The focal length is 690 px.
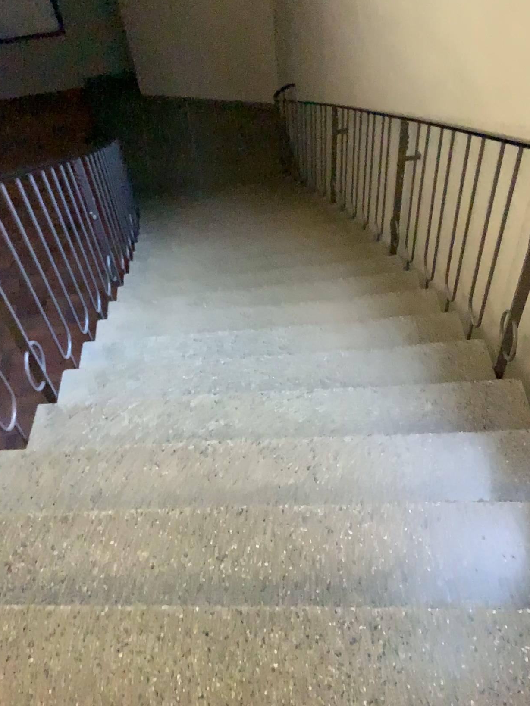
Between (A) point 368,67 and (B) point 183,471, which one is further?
(A) point 368,67

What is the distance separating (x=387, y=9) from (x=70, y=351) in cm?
253

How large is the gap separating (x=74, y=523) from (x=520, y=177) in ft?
5.59

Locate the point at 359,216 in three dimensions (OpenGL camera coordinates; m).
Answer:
(0.66, 0.96, -4.84)

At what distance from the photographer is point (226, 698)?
4.10ft

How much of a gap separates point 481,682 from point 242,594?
52 cm

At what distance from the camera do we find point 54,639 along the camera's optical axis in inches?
52.6

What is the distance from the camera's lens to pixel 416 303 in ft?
10.6

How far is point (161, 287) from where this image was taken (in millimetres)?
3759

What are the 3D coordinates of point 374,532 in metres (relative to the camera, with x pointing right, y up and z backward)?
(0.26, -0.42, -1.61)

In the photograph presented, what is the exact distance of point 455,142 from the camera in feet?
9.69

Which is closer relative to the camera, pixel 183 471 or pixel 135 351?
pixel 183 471

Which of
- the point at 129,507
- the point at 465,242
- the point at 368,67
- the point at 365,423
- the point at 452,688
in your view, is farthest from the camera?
the point at 368,67

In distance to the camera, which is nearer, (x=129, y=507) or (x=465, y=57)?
(x=129, y=507)

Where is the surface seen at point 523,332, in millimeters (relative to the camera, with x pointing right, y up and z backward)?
(855, 67, -2265)

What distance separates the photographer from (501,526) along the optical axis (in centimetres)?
161

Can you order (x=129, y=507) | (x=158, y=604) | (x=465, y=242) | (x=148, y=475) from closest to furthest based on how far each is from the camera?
1. (x=158, y=604)
2. (x=129, y=507)
3. (x=148, y=475)
4. (x=465, y=242)

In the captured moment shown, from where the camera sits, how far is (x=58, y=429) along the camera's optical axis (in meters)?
2.24

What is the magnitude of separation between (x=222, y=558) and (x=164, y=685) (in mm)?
358

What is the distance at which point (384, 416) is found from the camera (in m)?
2.20

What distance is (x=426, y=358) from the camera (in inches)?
103

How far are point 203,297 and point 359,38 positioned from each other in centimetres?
206

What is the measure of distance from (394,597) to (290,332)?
5.33 feet
